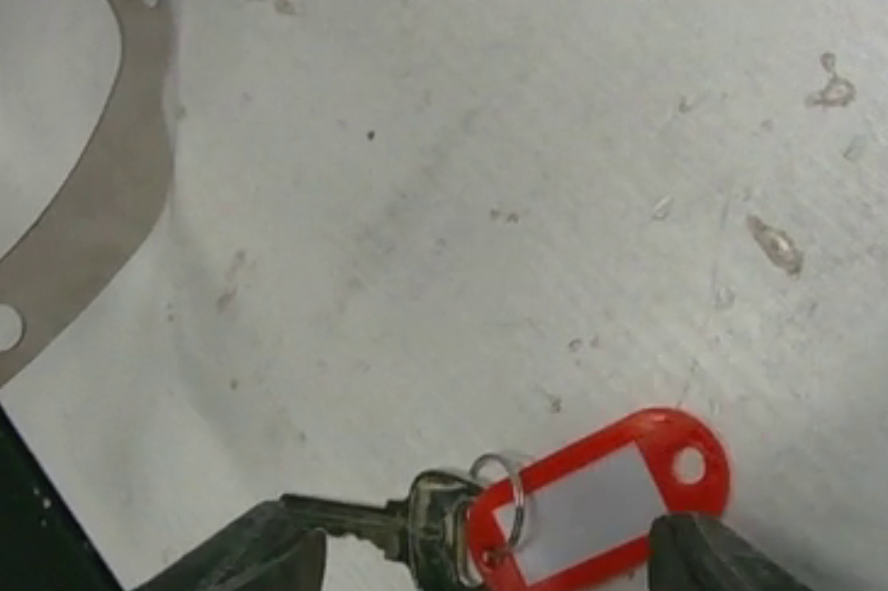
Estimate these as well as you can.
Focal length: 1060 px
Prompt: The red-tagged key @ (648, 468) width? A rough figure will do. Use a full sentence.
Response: Side to side, the width of the red-tagged key @ (648, 468) is about 2 cm.

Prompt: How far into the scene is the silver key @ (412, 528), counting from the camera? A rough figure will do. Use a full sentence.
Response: The distance from the camera to the silver key @ (412, 528) comes out to 20 cm.

